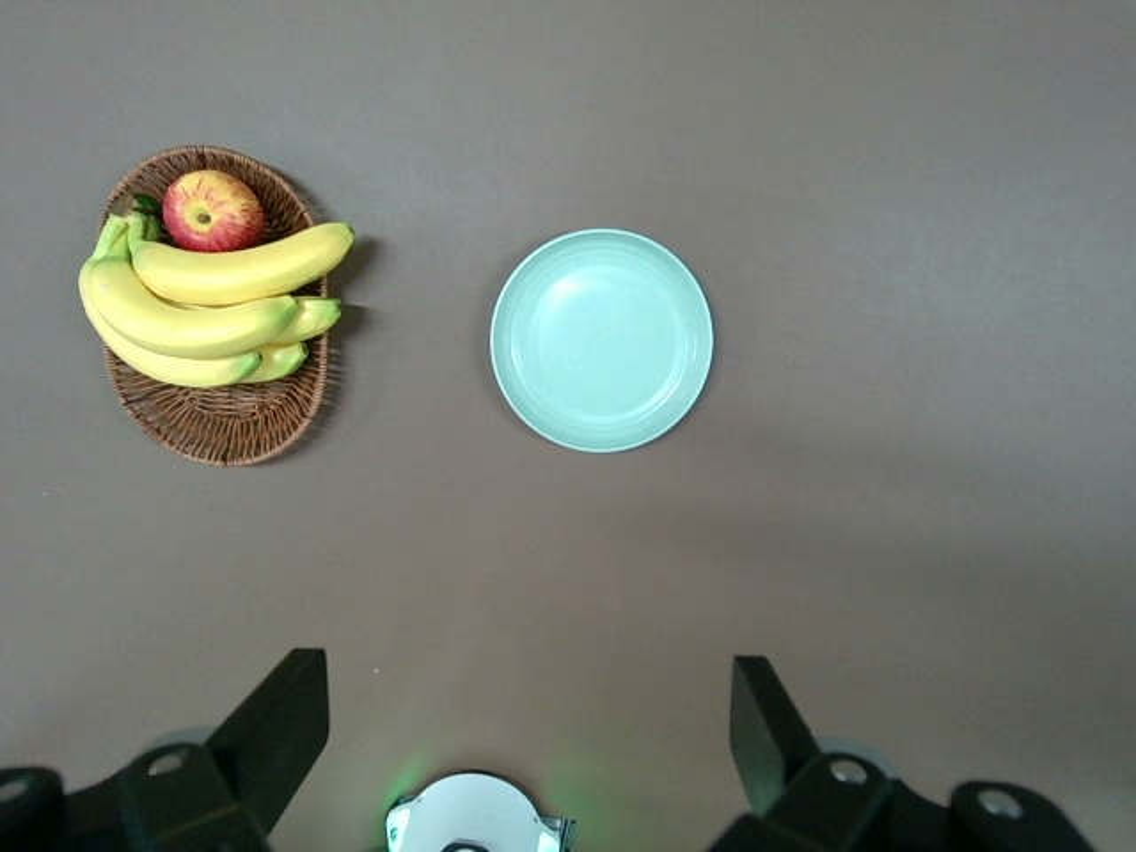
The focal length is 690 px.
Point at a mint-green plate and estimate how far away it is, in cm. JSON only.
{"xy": [600, 332], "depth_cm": 63.5}
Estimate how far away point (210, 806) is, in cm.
8.9
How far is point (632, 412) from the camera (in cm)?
64.7
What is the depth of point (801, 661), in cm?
70.3
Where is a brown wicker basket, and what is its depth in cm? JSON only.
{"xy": [238, 425], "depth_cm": 65.2}
